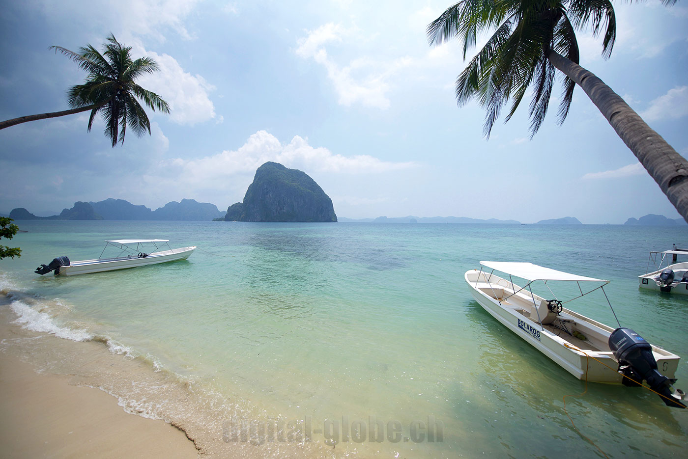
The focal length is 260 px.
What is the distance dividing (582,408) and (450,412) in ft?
8.57

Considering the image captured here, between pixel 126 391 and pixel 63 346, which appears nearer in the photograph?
pixel 126 391

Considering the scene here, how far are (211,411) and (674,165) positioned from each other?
7405 millimetres

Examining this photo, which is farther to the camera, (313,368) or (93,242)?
(93,242)

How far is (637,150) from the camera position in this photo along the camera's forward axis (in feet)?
12.1

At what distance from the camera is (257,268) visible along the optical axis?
18094 millimetres

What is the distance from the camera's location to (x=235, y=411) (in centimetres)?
424

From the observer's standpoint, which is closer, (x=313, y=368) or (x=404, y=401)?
(x=404, y=401)

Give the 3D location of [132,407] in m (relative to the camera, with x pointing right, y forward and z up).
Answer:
(-3.41, 4.14, -2.88)

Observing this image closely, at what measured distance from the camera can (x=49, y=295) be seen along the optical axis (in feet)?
35.8

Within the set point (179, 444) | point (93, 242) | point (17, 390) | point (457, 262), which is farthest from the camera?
point (93, 242)

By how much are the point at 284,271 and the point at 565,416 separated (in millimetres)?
15024

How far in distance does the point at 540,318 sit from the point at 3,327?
49.5 feet

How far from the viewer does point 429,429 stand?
409 centimetres

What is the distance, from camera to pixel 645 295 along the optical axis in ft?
41.9

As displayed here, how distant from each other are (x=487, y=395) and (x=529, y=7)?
8.25 meters

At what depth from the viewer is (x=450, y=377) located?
5605 millimetres

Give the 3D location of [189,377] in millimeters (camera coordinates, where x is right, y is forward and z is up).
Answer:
(-3086, 5113, -2963)

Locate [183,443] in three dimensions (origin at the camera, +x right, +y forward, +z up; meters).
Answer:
(-2.19, 3.50, -2.92)

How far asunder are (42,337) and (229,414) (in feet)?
21.1

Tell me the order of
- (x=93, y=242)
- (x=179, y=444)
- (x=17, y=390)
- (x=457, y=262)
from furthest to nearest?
(x=93, y=242), (x=457, y=262), (x=17, y=390), (x=179, y=444)

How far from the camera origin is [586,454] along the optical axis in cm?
383

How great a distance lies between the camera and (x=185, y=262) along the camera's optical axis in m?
20.1
